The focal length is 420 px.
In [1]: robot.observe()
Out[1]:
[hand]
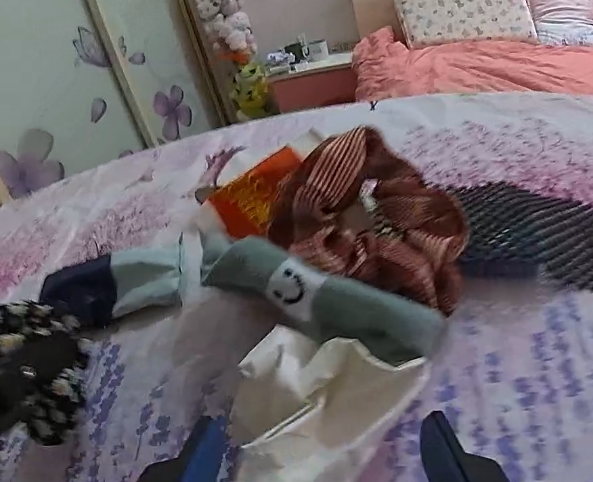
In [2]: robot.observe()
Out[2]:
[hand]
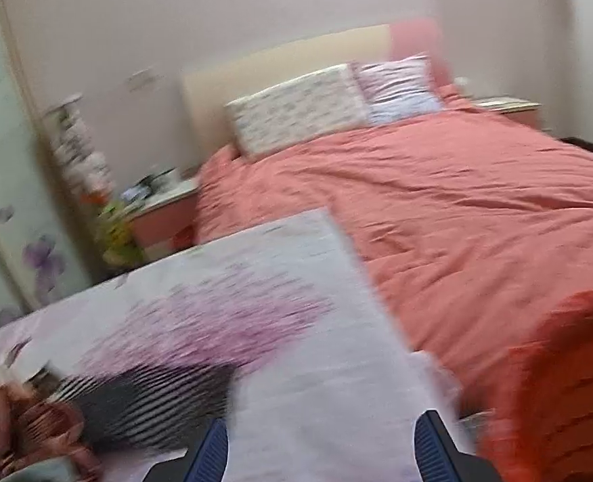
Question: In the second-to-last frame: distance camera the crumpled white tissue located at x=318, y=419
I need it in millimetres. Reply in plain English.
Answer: 122 mm.

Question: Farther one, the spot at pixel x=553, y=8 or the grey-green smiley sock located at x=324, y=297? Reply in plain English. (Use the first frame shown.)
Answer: The more distant is the spot at pixel x=553, y=8.

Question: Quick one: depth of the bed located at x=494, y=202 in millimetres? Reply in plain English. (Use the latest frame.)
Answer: Around 1019 mm.

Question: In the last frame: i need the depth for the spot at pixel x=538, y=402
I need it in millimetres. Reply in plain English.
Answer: Looks like 247 mm.

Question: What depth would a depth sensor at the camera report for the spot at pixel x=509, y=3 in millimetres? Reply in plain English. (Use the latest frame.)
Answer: That's 2170 mm.

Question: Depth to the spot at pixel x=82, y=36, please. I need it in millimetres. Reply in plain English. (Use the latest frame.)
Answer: It's roughly 1919 mm from the lens.

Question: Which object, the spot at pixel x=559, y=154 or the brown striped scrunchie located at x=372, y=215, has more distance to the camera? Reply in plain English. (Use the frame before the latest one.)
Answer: My answer is the spot at pixel x=559, y=154.

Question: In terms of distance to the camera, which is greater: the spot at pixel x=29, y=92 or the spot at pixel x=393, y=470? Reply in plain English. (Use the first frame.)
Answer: The spot at pixel x=29, y=92.

